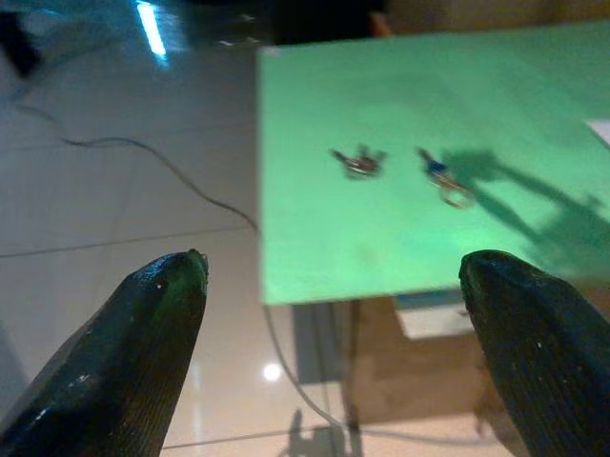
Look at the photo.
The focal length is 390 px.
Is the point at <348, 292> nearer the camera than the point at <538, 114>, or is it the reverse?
The point at <348, 292>

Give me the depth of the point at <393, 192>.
32.5 cm

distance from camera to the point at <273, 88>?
47.1 cm

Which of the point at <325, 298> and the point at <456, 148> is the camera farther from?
The point at <456, 148>

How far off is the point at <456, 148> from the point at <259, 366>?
62.0 cm

